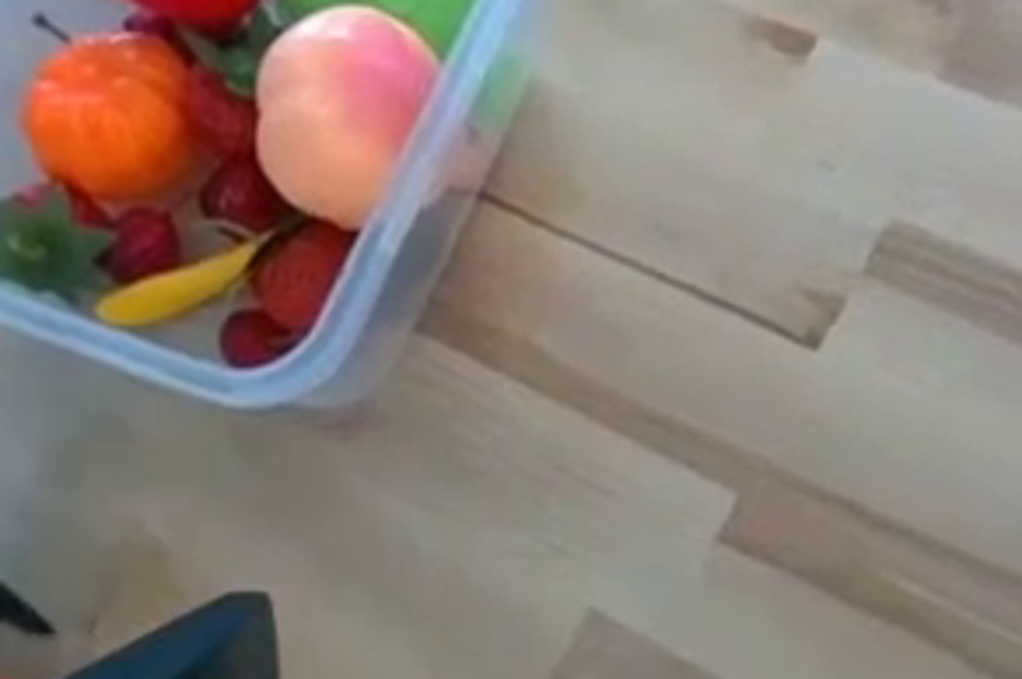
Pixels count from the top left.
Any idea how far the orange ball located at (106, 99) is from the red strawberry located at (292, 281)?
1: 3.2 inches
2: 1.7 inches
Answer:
1
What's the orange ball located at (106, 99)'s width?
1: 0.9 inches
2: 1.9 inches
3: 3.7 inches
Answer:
2
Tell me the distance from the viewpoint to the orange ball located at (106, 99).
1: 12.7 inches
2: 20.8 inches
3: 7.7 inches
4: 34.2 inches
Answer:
1
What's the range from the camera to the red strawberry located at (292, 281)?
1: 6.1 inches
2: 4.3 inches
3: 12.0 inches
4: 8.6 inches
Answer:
3
